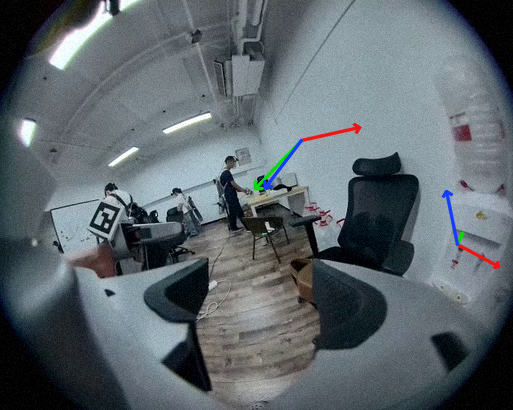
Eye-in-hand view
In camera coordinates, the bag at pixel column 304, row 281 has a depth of 0.47m.
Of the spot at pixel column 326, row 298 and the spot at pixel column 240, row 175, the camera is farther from the spot at pixel column 240, row 175.
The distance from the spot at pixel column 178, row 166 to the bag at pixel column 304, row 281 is 4.65m.
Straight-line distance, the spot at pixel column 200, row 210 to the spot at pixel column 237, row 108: 3.40m.
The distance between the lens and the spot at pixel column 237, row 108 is 2.82m.
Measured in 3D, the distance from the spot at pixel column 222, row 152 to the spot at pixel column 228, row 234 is 2.75m.
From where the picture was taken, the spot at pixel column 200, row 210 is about 3.98m away.
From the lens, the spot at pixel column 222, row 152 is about 3.88m away.
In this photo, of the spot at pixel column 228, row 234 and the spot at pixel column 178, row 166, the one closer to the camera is the spot at pixel column 228, row 234.
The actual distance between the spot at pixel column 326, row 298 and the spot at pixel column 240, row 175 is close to 4.19m.
